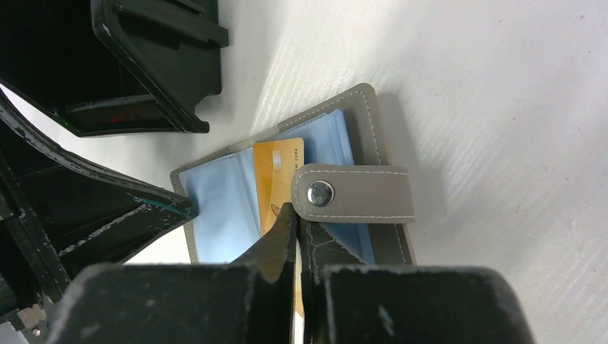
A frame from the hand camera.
Given 10 centimetres, is pixel (498, 178) nearer the camera than that?
=> no
Is it the case that pixel (330, 193) is closer to the camera than pixel (123, 99)?
=> yes
How far is pixel (521, 108) from where the picture was taken?
=> about 12.6 centimetres
Distance between pixel (330, 193) and pixel (516, 279) please
=> about 9.3 centimetres
closer to camera: pixel (516, 279) or pixel (110, 119)?
=> pixel (516, 279)
How far away does pixel (578, 20) sit from the point where this was shot?
=> about 11.6 centimetres
distance pixel (498, 178) and pixel (578, 20)
=> about 6.5 centimetres
